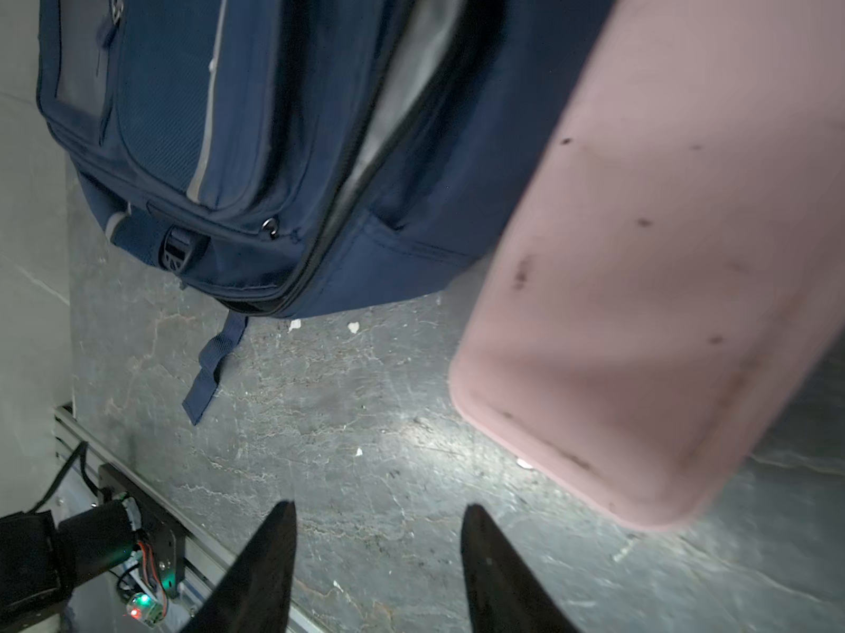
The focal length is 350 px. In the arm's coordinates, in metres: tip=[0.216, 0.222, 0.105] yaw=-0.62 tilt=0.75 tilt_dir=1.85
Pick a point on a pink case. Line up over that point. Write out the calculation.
Pink case: pixel (709, 227)
Where the gripper would land: (491, 423)
Offset right in the picture ≈ 0.073 m
Offset up in the picture ≈ 0.075 m
Picture right, in the arm's axes = (cos(yaw), sin(yaw)) = (cos(-0.62), sin(-0.62)) = (0.814, -0.581)
Picture up, in the arm's axes = (-sin(yaw), cos(yaw)) = (0.581, 0.814)
Move = offset right × picture right + offset up × picture up = 0.073 × (0.814, -0.581) + 0.075 × (0.581, 0.814) = (0.103, 0.019) m
Target = tip + move = (0.216, 0.222) + (0.103, 0.019) = (0.319, 0.241) m
Distance to move = √(0.103² + 0.019²) = 0.105 m
Already lined up (within 0.02 m)? 0.105 ≥ 0.02, so no
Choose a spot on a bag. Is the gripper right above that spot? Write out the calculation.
Bag: pixel (304, 150)
Where the gripper would land: (491, 423)
Offset right in the picture ≈ -0.062 m
Offset up in the picture ≈ 0.116 m
Picture right, in the arm's axes = (cos(yaw), sin(yaw)) = (cos(-0.62), sin(-0.62)) = (0.814, -0.581)
Picture up, in the arm's axes = (-sin(yaw), cos(yaw)) = (0.581, 0.814)
Move = offset right × picture right + offset up × picture up = -0.062 × (0.814, -0.581) + 0.116 × (0.581, 0.814) = (0.017, 0.130) m
Target = tip + move = (0.216, 0.222) + (0.017, 0.130) = (0.233, 0.352) m
Distance to move = √(0.017² + 0.130²) = 0.131 m
Lined up (within 0.02 m)? 0.131 ≥ 0.02, so no
